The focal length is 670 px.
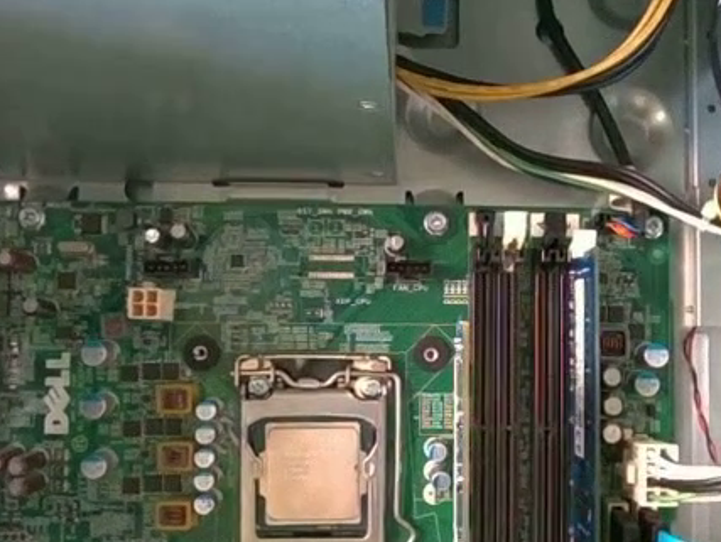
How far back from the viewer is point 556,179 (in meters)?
0.22

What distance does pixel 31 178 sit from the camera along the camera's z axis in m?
0.24

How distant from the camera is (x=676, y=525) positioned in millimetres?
215

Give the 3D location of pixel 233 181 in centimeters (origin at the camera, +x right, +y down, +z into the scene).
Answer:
(-4.2, -3.0, 23.5)

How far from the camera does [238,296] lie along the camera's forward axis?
22.5cm

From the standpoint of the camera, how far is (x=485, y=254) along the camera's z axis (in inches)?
8.40

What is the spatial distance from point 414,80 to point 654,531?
0.517 feet

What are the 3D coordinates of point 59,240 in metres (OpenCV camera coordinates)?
(-0.098, -0.010, 0.231)

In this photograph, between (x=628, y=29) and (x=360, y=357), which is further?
(x=628, y=29)

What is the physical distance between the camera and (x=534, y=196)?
0.760ft

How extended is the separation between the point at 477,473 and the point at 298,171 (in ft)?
0.37

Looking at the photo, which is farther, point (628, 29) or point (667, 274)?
point (628, 29)

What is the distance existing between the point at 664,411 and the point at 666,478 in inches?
1.23

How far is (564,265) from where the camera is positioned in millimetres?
210

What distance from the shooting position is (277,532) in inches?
8.30

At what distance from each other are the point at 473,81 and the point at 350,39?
8.8cm

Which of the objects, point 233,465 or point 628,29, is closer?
point 233,465
